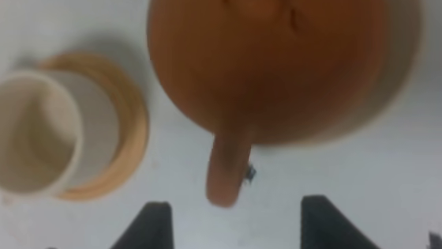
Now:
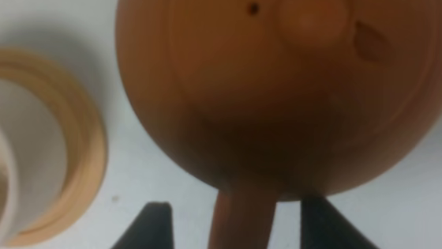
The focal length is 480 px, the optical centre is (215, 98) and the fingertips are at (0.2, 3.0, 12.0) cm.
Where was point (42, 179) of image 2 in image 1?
[100, 140]
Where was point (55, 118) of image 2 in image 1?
[111, 102]
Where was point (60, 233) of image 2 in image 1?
[112, 193]
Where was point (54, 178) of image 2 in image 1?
[108, 143]
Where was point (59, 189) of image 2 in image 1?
[113, 155]
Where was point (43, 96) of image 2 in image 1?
[104, 86]
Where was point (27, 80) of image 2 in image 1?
[94, 74]
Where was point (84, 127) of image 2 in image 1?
[132, 110]
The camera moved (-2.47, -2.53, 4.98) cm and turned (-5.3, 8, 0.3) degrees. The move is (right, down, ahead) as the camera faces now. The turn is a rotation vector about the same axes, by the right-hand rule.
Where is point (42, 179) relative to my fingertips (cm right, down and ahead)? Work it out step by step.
In image 1: (100, 140)
Lens distortion: small
Corrected for the turn = (100, 140) rotated by (5.3, -8, -0.3) degrees = (27, 97)
Disparity in y = 97 - 179 = -82 px
Pixels from centre = 97 - 98 = -1 px
Depth = (focal length · move down - pixels from centre · move ahead) / disparity = (480 · (-2.53) - (-1) · 4.98) / (-82) = (-1214.4 - (-4.98)) / (-82) = -1209.42 / (-82) = 14.7 cm
Right of the camera = (x - centre x) · depth / focal length = (42 - 215) · 14.7 / 480 = -5.3 cm
Down from the camera = (y - centre y) · depth / focal length = (179 - 98) · 14.7 / 480 = 2.5 cm
From the fingertips = (right, down, depth) - fingertips = (-5.3, 2.5, 14.7) - (0.2, 3.0, 12.0) = (-5.5, -0.5, 2.7) cm
Would the fingertips close on that exact spot? no
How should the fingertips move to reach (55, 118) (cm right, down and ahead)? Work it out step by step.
In image 1: (111, 102)
Lens distortion: small
Corrected for the turn = (111, 102) rotated by (5.3, -8, -0.3) degrees = (38, 57)
Disparity in y = 57 - 118 = -61 px
Pixels from centre = 57 - 98 = -41 px
Depth = (focal length · move down - pixels from centre · move ahead) / disparity = (480 · (-2.53) - (-41) · 4.98) / (-61) = (-1214.4 - (-204.18)) / (-61) = -1010.22 / (-61) = 16.6 cm
Right of the camera = (x - centre x) · depth / focal length = (55 - 215) · 16.6 / 480 = -5.5 cm
Down from the camera = (y - centre y) · depth / focal length = (118 - 98) · 16.6 / 480 = 0.7 cm
From the fingertips = (right, down, depth) - fingertips = (-5.5, 0.7, 16.6) - (0.2, 3.0, 12.0) = (-5.7, -2.3, 4.6) cm
Would the fingertips close on that exact spot? no
